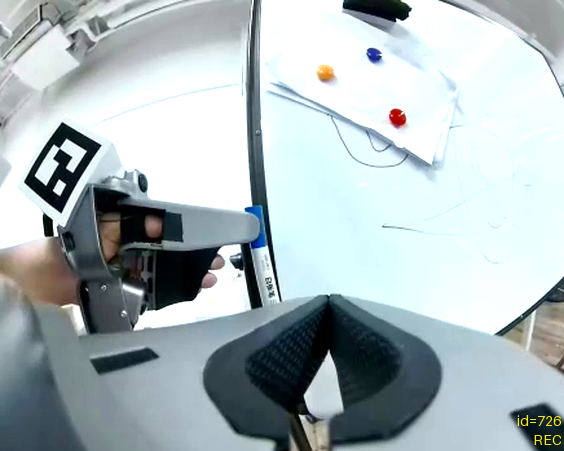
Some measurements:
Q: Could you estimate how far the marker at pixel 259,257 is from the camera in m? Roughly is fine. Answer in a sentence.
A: The marker at pixel 259,257 sits 0.18m from the camera.
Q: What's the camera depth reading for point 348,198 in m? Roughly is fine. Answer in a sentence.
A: In this image, the depth of point 348,198 is roughly 0.25m.
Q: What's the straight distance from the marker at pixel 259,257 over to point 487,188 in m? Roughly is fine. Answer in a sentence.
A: Point 487,188 lies at a distance from the marker at pixel 259,257 of about 0.39m.
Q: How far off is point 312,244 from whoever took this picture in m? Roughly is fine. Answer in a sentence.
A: Relative to the camera, point 312,244 sits at a depth of 0.26m.
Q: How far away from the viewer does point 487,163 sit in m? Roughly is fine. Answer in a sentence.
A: The distance between the lens and point 487,163 is 0.22m.
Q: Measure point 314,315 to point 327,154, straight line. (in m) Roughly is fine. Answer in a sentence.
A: A straight line from point 314,315 to point 327,154 would be 0.22m long.
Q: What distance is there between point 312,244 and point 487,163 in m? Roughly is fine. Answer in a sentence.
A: Taking depth into account, point 312,244 and point 487,163 are 0.36m apart.
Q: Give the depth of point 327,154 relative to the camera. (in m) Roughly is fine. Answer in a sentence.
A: Looking through the camera, point 327,154 is about 0.25m away.
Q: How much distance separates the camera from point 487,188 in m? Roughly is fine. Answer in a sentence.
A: The camera is separated from point 487,188 by 0.22m.
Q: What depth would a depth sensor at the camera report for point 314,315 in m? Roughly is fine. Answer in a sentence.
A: From where the picture was taken, point 314,315 is about 0.09m away.
